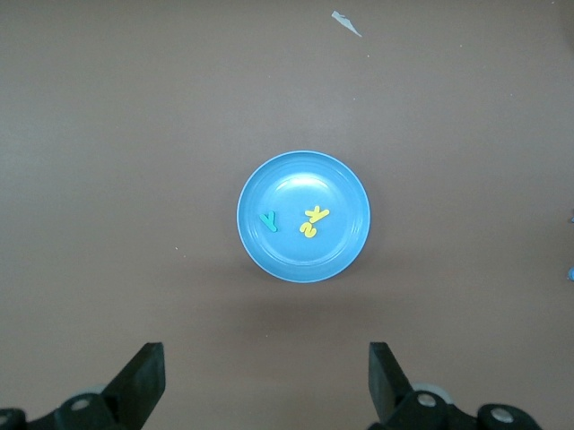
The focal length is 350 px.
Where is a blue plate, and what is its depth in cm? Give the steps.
Pixel: (303, 214)
Edges: (238, 224), (369, 209)
Size in the image = sqrt((369 - 238)^2 + (224 - 209)^2) = 132 px
Real size: about 19.6 cm
Depth = focal length * real size / size in the image = 350 * 19.6 / 132 = 52.0 cm
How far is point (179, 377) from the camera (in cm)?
57.7
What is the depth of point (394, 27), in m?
0.51
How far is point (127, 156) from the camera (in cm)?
54.4
